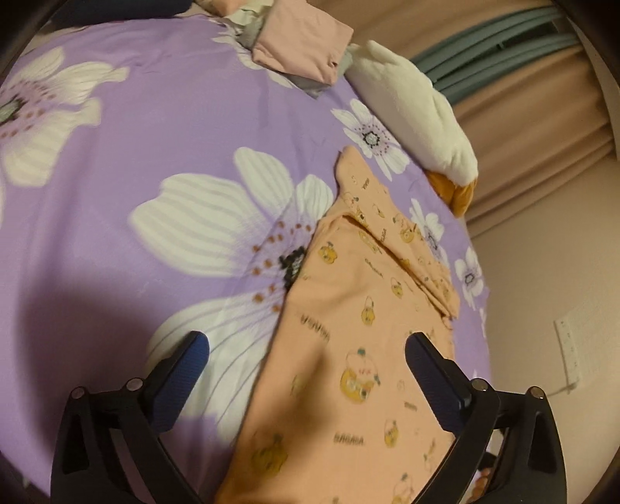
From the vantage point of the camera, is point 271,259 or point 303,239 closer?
point 271,259

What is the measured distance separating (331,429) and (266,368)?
61 mm

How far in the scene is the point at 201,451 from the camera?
7.7cm

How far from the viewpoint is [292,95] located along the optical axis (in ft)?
1.127

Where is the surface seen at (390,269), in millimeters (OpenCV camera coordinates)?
(100, 5, 279)

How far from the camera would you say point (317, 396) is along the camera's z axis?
0.132 meters

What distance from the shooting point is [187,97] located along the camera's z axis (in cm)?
16.0

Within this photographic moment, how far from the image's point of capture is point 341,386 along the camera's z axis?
0.482 feet

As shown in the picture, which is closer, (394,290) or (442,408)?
(442,408)

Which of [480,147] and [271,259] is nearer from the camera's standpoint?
[271,259]

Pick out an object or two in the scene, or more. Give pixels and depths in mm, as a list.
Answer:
- orange garment [349,349]: 168 mm
- purple bedsheet [155,136]: 124 mm

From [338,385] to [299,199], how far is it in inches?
6.22

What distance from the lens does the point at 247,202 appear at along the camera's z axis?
0.541ft

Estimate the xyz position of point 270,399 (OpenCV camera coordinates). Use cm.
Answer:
(-2.0, 7.1, 11.1)

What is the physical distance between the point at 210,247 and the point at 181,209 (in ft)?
0.095

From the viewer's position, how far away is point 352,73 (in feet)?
1.551

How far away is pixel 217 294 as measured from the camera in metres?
0.122

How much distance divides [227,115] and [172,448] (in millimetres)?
258
